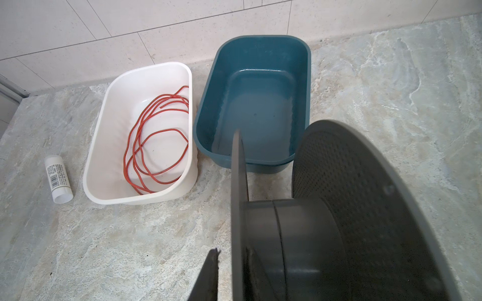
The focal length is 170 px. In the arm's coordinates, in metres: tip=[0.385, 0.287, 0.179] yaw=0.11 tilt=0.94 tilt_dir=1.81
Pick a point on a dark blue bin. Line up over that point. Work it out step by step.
Dark blue bin: at (255, 98)
Spot straight below the gripper: (250, 254)
Offset right in the picture ~ 0.023 m
Offset up in the picture ~ 0.260 m
Picture right, in the arm's axes = (cos(yaw), sin(yaw)) = (cos(0.11), sin(0.11)) = (0.994, 0.110)
Picture up, in the arm's axes = (-sin(yaw), cos(yaw)) = (-0.110, 0.994)
Move = offset right * picture right + offset up * picture up = 0.023 * (0.994, 0.110) + 0.260 * (-0.110, 0.994) = (-0.006, 0.261) m
Goal = tip + move = (0.385, 0.287) + (-0.006, 0.261) = (0.379, 0.548) m
Length of the move = sqrt((-0.006)**2 + 0.261**2) = 0.261 m
Lined up before the move (within 0.02 m)? 0.261 >= 0.02, so no
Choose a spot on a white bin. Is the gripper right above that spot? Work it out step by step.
White bin: at (144, 83)
Spot straight below the gripper: (250, 254)
Offset right in the picture ~ -0.197 m
Offset up in the picture ~ 0.292 m
Picture right, in the arm's axes = (cos(yaw), sin(yaw)) = (cos(0.11), sin(0.11)) = (0.994, 0.110)
Picture up, in the arm's axes = (-sin(yaw), cos(yaw)) = (-0.110, 0.994)
Move = offset right * picture right + offset up * picture up = -0.197 * (0.994, 0.110) + 0.292 * (-0.110, 0.994) = (-0.228, 0.269) m
Goal = tip + move = (0.385, 0.287) + (-0.228, 0.269) = (0.157, 0.556) m
Length of the move = sqrt((-0.228)**2 + 0.269**2) = 0.353 m
Lined up (within 0.02 m)? 0.353 >= 0.02, so no
